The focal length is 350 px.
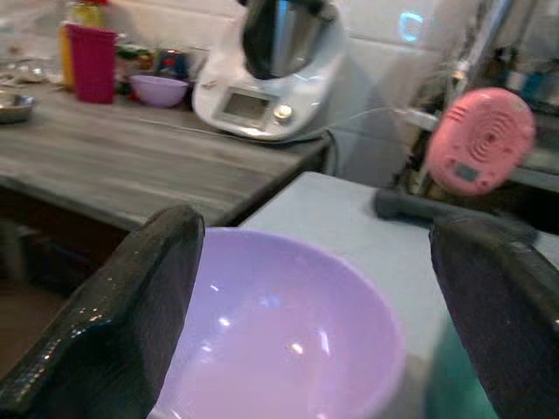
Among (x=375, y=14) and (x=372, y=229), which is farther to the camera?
(x=375, y=14)

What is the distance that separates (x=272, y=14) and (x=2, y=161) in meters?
0.521

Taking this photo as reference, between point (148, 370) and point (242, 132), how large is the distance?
0.679 m

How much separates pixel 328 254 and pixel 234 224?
8.45 inches

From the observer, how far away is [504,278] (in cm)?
7.0

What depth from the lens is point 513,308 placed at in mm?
68

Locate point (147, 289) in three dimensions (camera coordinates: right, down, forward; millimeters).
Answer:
(-24, 16, 64)

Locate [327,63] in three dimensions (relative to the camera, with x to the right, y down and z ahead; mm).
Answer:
(100, -291, 736)

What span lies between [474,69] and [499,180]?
17.0cm

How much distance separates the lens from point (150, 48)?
1046 mm

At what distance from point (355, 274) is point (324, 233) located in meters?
0.193

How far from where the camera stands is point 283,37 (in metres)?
0.712

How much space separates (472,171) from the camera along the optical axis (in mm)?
500

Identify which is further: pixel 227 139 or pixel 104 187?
pixel 227 139

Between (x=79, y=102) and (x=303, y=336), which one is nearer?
(x=303, y=336)

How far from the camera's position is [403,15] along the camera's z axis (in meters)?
0.857

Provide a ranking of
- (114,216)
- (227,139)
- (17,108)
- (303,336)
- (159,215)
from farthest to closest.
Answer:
(227,139) → (17,108) → (114,216) → (303,336) → (159,215)

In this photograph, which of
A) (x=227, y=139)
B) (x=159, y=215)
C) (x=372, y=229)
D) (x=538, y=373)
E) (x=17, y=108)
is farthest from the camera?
(x=227, y=139)

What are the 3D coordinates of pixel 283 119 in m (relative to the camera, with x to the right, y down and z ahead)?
(0.007, -0.168, 0.705)

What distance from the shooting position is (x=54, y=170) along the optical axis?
0.430 meters

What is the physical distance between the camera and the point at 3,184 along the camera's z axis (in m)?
0.413

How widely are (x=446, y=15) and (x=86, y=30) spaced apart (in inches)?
32.70

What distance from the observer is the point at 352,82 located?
931mm
